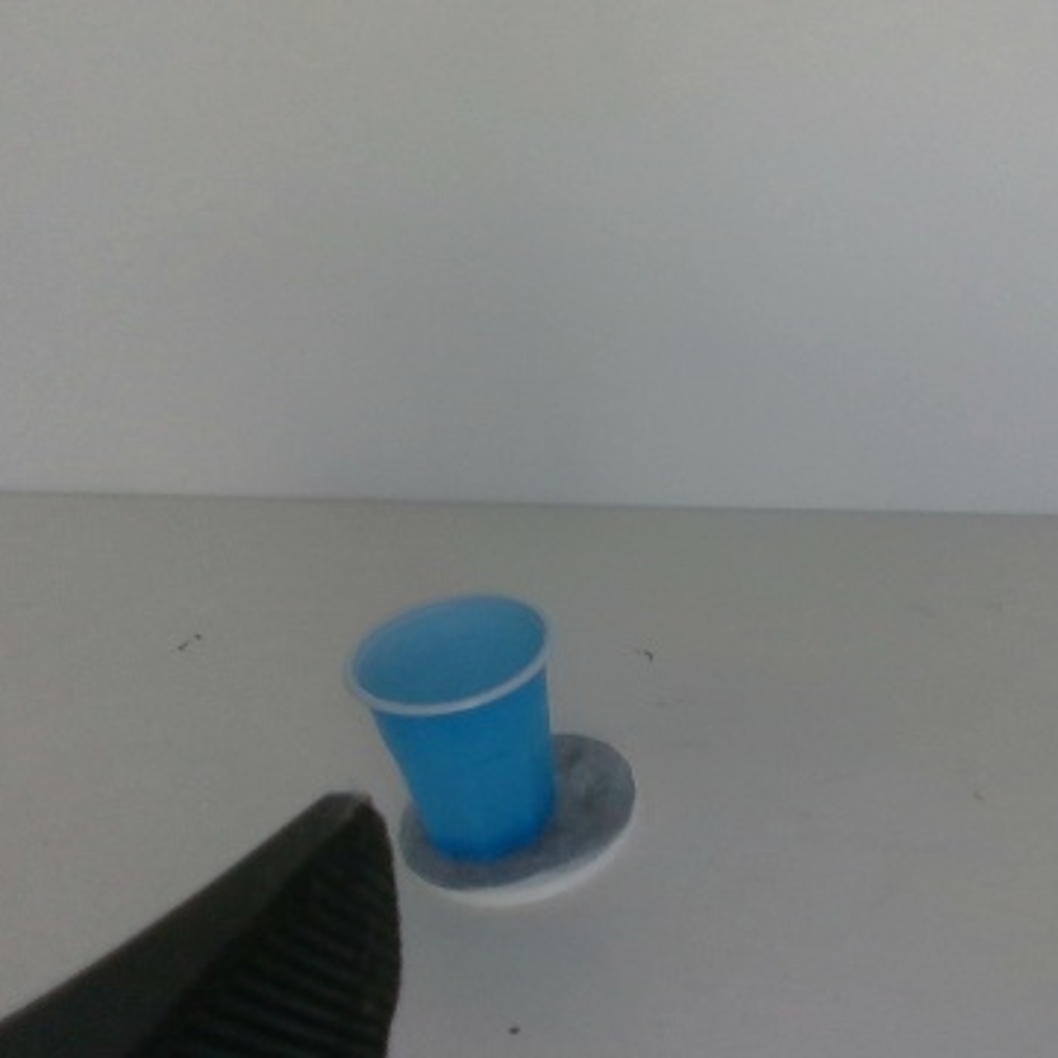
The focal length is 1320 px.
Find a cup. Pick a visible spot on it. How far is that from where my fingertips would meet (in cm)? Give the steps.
Where the fingertips would meet: at (794, 894), depth ≈ 11.9 cm
Cup: at (448, 674), depth ≈ 48.8 cm
Forward = object depth - fingertip depth = 48.8 - 11.9 = 36.9 cm
Right of the fingertips ≈ -10.4 cm
Down from the fingertips ≈ 1.9 cm
Straight-line distance = sqrt(forward^2 + right^2 + down^2) = sqrt(36.9^2 + (-10.4)^2 + 1.9^2) = 38.4 cm
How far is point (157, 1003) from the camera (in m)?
0.080
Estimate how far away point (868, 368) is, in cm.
63.8
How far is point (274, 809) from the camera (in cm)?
51.7
